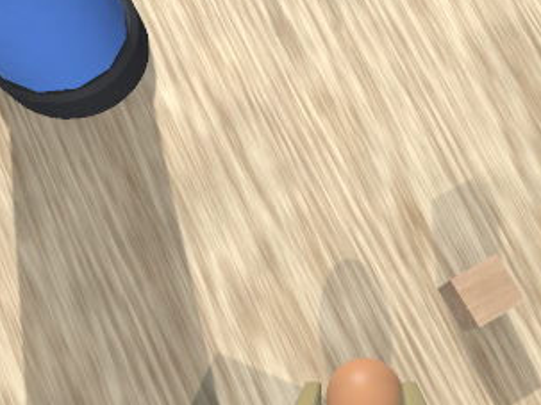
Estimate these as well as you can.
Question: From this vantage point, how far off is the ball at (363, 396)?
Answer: Depth: 20.0 centimetres.

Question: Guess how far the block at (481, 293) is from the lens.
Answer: Close to 21.9 centimetres.

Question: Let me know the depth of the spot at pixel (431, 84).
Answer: Close to 29.5 centimetres.

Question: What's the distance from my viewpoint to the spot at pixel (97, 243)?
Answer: Its depth is about 28.4 centimetres.

